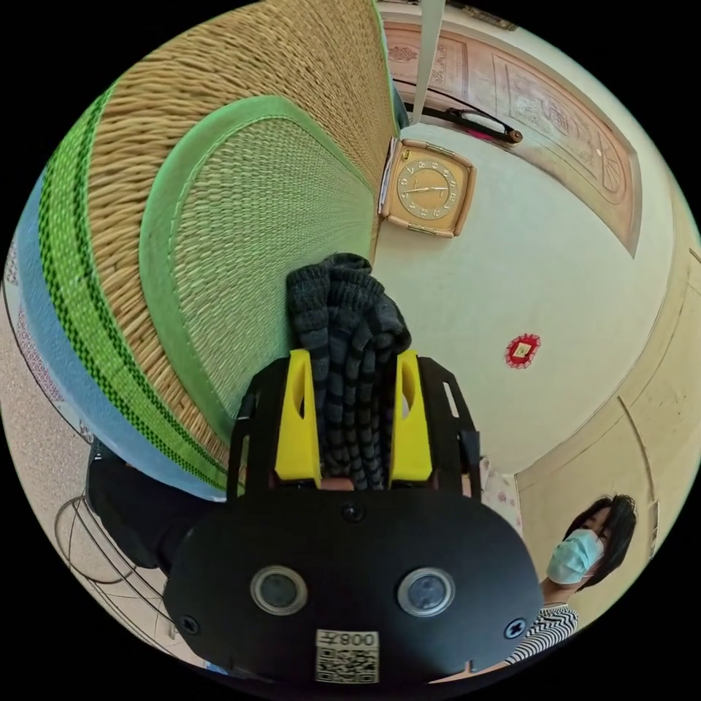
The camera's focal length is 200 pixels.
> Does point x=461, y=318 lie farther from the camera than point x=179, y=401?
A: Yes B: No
A
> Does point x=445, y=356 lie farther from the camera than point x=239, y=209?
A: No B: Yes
B
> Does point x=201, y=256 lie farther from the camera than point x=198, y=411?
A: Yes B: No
B
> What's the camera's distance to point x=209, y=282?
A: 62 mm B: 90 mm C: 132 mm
B
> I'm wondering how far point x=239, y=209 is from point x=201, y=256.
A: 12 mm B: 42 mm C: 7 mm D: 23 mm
B
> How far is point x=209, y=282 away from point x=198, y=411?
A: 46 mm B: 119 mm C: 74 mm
C
